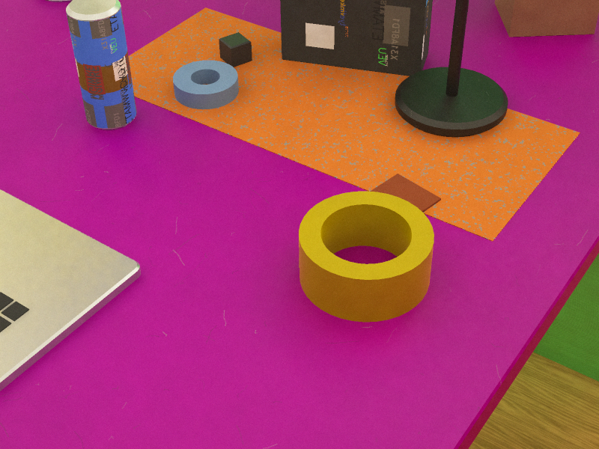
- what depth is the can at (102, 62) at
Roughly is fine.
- Maybe 94 cm.
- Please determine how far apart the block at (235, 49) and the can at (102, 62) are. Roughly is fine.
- approx 19 cm
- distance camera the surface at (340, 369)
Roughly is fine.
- It's roughly 74 cm from the lens.
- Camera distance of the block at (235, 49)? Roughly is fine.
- It's roughly 107 cm from the lens.
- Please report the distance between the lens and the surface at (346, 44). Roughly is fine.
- Roughly 106 cm.
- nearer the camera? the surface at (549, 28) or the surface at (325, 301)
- The surface at (325, 301), I think.
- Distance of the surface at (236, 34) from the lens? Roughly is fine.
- Around 109 cm.
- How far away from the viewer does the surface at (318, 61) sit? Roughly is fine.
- 109 cm.
